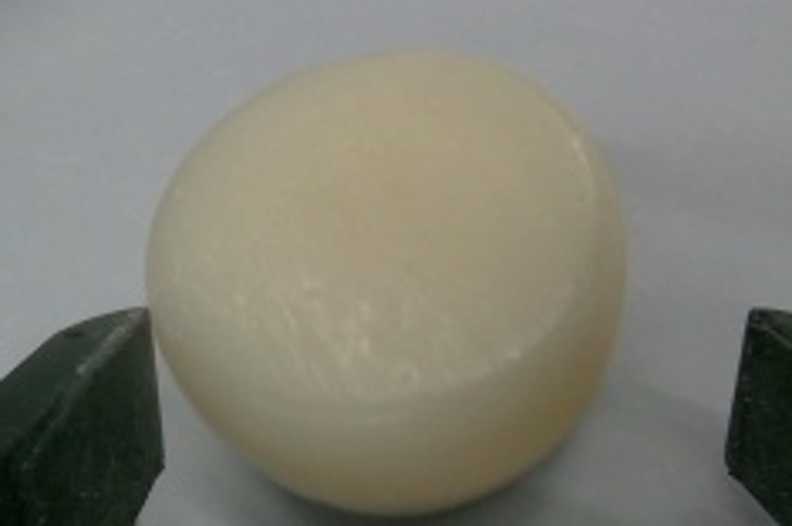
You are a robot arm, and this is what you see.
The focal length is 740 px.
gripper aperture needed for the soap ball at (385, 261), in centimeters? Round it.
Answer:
6 centimeters
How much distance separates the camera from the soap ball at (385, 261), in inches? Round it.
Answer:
4 inches
